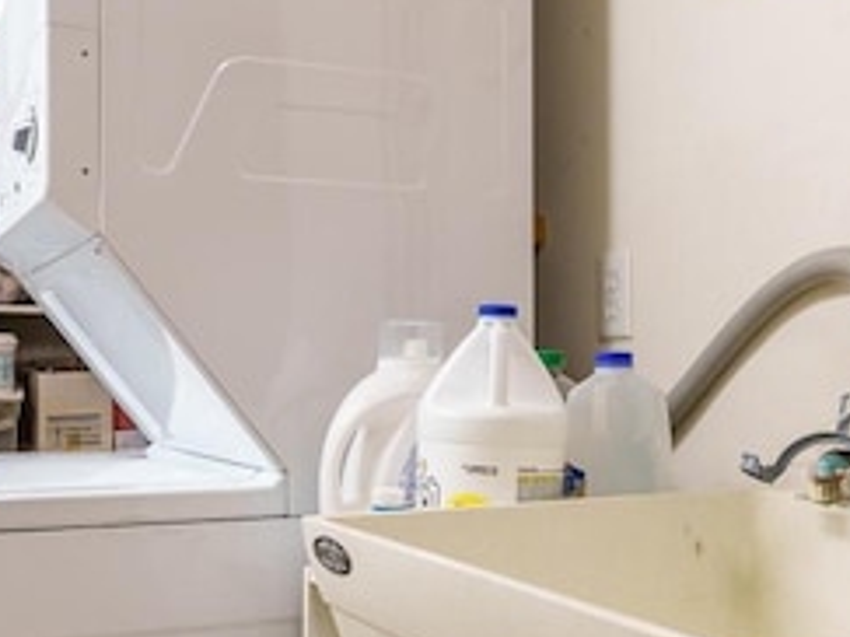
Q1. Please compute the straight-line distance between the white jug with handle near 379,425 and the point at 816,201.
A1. 0.57 m.

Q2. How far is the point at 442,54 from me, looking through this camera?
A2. 1.80 m.

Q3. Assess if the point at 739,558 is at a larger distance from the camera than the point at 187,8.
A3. No.

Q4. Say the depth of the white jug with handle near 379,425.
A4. 1.63 m.

